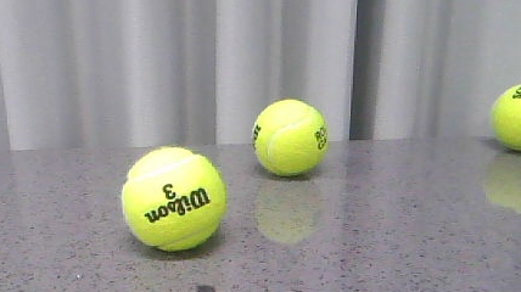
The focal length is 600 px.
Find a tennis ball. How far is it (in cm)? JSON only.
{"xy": [174, 197], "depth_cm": 36.4}
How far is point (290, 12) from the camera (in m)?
0.644
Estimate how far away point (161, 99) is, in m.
0.655
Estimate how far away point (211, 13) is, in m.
0.630
